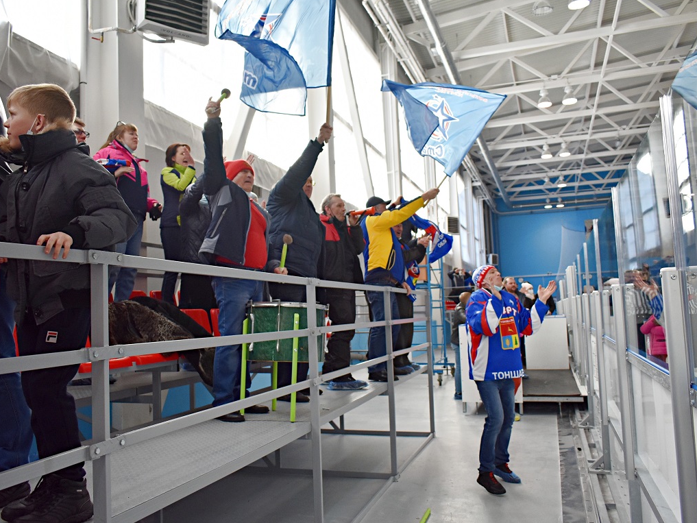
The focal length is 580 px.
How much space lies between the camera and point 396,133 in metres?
13.4

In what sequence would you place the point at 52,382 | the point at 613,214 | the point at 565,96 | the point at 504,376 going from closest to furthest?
1. the point at 52,382
2. the point at 613,214
3. the point at 504,376
4. the point at 565,96

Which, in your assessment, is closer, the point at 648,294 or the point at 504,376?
the point at 648,294

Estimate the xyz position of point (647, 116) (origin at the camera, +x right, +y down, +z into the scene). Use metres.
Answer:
(10.04, -4.89, 20.00)

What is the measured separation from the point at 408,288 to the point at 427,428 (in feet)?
6.27

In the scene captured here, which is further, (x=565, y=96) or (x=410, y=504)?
(x=565, y=96)

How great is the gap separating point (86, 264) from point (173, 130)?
175 inches

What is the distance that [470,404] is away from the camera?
8.23 metres

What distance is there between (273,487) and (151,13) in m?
4.05

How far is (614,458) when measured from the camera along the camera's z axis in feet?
15.8

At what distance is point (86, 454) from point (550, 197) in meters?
31.2

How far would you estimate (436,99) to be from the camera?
21.2 ft

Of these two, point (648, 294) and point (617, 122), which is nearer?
point (648, 294)

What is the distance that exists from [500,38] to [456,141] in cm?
917

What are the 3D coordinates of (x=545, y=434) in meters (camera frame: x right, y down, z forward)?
(2.20, 1.93, 6.58)

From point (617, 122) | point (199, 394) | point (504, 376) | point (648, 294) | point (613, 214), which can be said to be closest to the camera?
point (648, 294)

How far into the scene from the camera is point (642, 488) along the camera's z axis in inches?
116

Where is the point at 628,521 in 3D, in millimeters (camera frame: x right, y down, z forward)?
(1767, 1644, 3735)

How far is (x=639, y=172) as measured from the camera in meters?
2.99

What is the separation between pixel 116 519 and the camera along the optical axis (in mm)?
1879

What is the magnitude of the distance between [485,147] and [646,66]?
5.88 meters

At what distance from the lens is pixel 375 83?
13.3m

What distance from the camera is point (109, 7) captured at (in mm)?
5078
